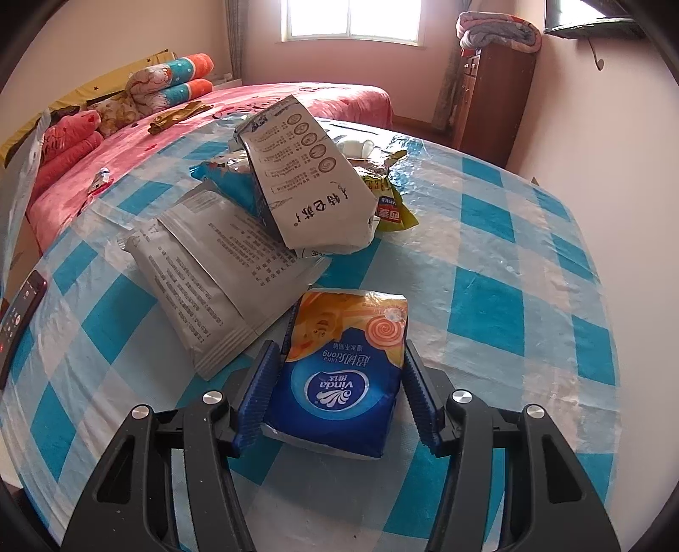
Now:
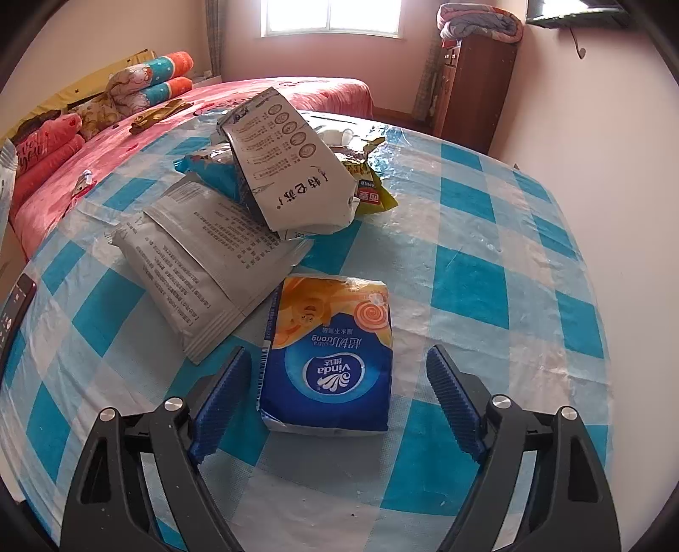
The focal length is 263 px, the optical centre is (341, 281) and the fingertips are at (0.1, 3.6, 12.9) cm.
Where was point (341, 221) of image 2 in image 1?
[361, 241]
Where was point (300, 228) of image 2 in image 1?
[318, 247]
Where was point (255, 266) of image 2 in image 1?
[270, 284]
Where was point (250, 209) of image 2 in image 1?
[267, 224]
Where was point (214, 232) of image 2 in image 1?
[229, 245]
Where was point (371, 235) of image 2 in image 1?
[391, 255]
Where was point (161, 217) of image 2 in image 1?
[175, 226]
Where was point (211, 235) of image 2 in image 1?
[226, 248]
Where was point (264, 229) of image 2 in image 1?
[280, 246]
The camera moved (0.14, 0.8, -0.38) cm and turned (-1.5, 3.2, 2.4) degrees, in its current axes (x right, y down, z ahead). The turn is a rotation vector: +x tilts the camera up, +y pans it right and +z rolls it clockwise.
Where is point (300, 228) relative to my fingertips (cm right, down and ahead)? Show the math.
Match in image 1: (318, 247)
Lens distortion: too large to triangulate
Estimated depth ≈ 13.7 cm
Right of the camera = (x - centre x) × depth / focal length = (300 - 341) × 13.7 / 263 = -2.1 cm
Down from the camera = (y - centre y) × depth / focal length = (228 - 281) × 13.7 / 263 = -2.8 cm
Offset = (right, down, depth) - fingertips = (-2.1, -2.8, 13.7) - (0.1, 3.6, 12.9) = (-2.2, -6.4, 0.8) cm
Would the fingertips close on that exact spot? no
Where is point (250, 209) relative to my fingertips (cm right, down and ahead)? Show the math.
Match in image 1: (267, 224)
Lens distortion: too large to triangulate
Estimated depth ≈ 14.4 cm
Right of the camera ≈ -5.4 cm
Down from the camera ≈ -4.2 cm
Offset = (right, down, depth) - fingertips = (-5.4, -4.2, 14.4) - (0.1, 3.6, 12.9) = (-5.5, -7.8, 1.5) cm
Would the fingertips close on that exact spot? no
